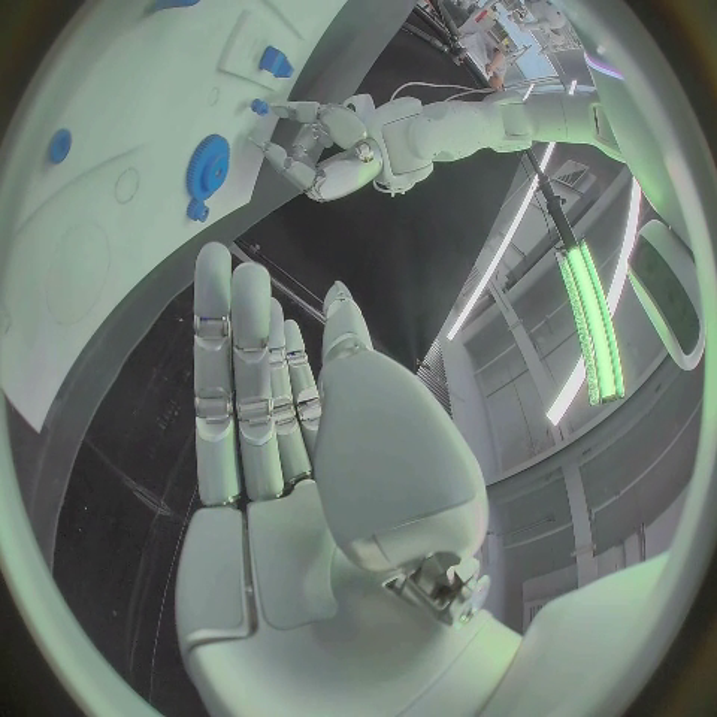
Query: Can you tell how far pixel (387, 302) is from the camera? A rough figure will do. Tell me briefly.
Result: From the viewpoint of this photo, pixel (387, 302) is 1.01 metres away.
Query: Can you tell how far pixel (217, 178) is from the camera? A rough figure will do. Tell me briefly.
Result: From the viewpoint of this photo, pixel (217, 178) is 0.15 metres away.
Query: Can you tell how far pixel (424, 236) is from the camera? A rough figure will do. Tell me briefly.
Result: From the viewpoint of this photo, pixel (424, 236) is 0.87 metres away.
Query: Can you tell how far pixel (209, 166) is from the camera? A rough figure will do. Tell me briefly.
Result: From the viewpoint of this photo, pixel (209, 166) is 0.14 metres away.
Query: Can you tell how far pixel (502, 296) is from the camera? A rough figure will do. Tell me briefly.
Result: From the viewpoint of this photo, pixel (502, 296) is 2.30 metres away.
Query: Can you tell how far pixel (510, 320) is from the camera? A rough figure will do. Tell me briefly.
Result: From the viewpoint of this photo, pixel (510, 320) is 2.07 metres away.
